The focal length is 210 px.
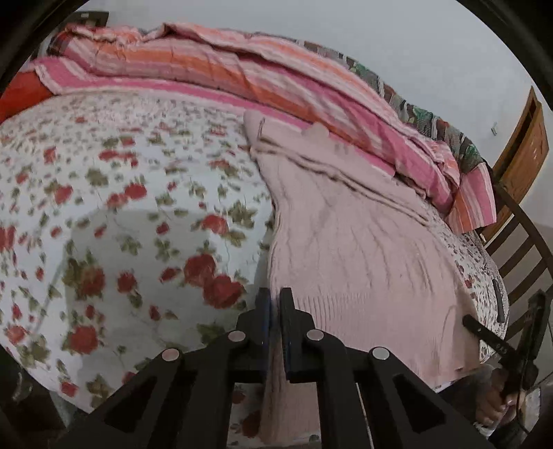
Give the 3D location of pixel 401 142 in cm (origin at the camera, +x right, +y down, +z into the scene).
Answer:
(37.3, -28.2, 48.6)

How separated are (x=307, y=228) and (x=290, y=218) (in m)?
0.02

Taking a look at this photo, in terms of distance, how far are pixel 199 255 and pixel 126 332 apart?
6.8 cm

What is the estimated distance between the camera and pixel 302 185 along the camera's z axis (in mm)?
225

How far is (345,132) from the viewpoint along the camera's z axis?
1.605ft

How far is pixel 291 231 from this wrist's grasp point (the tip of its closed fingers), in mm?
56

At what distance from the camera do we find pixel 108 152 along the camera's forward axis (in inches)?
5.87

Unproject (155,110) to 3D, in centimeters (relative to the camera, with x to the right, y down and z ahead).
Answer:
(-19.4, -21.3, 26.0)

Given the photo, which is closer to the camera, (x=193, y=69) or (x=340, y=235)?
(x=340, y=235)

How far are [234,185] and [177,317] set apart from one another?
11.8cm

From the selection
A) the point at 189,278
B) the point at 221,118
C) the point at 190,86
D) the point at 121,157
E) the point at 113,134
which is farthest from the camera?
the point at 190,86

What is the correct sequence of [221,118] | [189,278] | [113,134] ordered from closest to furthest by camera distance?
[189,278] < [113,134] < [221,118]

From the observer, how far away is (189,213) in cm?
14.5

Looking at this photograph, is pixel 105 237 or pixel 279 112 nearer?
pixel 105 237

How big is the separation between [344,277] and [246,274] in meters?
0.07

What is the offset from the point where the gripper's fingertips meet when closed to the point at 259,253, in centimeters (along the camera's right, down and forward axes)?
(-0.9, -2.5, 2.0)

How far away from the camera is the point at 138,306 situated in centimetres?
10.1

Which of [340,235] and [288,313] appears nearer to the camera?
[288,313]

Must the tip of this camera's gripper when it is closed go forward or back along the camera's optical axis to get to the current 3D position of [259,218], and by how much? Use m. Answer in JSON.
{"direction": "forward", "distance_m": 0.039}

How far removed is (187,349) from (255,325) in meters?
0.06

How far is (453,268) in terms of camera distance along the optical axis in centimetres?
26.2

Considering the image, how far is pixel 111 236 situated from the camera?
0.11 meters

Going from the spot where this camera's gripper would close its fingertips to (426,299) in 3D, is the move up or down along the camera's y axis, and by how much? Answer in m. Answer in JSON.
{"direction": "down", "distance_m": 0.029}

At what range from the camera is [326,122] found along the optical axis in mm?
474

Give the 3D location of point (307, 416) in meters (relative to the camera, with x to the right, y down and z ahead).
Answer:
(0.019, 0.099, 0.087)

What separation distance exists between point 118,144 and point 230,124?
0.676 ft

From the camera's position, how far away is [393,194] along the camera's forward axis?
33.0 centimetres
